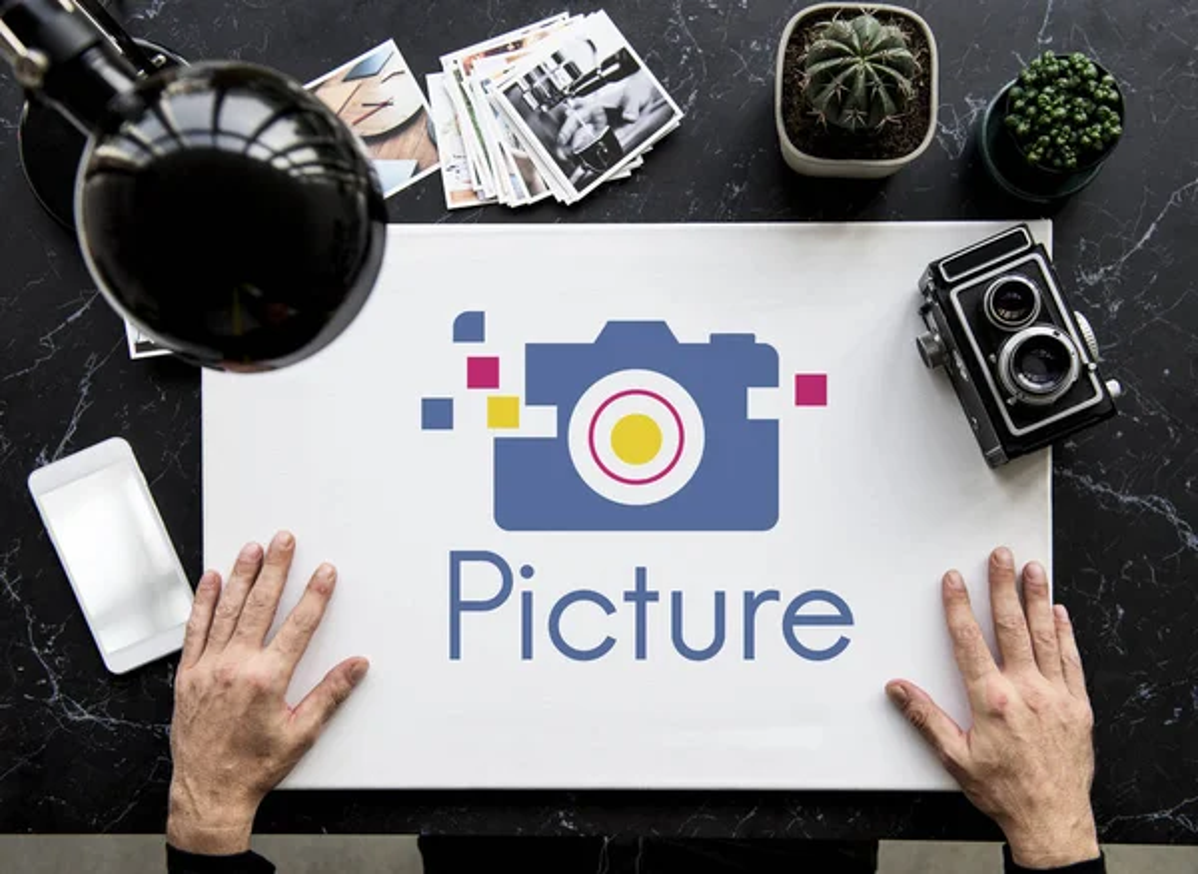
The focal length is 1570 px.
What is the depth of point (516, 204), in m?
0.967
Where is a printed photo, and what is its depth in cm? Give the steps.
Position in the image: (588, 104)
Opposite edges: (546, 44), (629, 162)
Size in pixels = √((629 − 546)² + (162 − 44)²) = 144 px
Physical size ≈ 8.9 cm
Depth = focal length × physical size / size in pixels = 1570 × 8.9 / 144 = 97.0 cm
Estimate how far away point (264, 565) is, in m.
0.954
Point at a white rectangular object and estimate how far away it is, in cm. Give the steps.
Position in the image: (629, 689)
Opposite edges: (204, 515), (1049, 497)
Size in pixels = √((1049 − 204)² + (515 − 497)²) = 845 px
Physical size ≈ 51.2 cm
Depth = focal length × physical size / size in pixels = 1570 × 51.2 / 845 = 95.1 cm
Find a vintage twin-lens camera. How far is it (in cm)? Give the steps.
Position in the image: (1013, 346)
Opposite edges: (965, 250), (1057, 439)
Size in pixels = √((1057 − 965)² + (439 − 250)²) = 210 px
Physical size ≈ 12.1 cm
Depth = focal length × physical size / size in pixels = 1570 × 12.1 / 210 = 90.5 cm
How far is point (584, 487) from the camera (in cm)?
95.2
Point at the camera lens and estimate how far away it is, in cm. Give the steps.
Position in the image: (1039, 364)
Opposite edges: (1001, 378), (1077, 352)
Size in pixels = √((1077 − 1001)² + (378 − 352)²) = 80 px
Physical size ≈ 4.5 cm
Depth = focal length × physical size / size in pixels = 1570 × 4.5 / 80 = 88.3 cm
